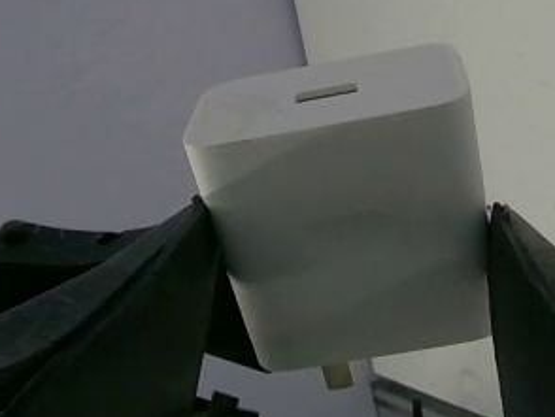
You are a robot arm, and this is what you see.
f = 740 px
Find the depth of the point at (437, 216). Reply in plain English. I'd say 13.7 centimetres.
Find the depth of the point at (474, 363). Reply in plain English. I'd say 59.9 centimetres.
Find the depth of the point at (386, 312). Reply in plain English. I'd say 15.0 centimetres.
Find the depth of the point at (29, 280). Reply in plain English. I'd say 24.4 centimetres.
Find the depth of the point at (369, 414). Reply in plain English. I'd say 85.5 centimetres.
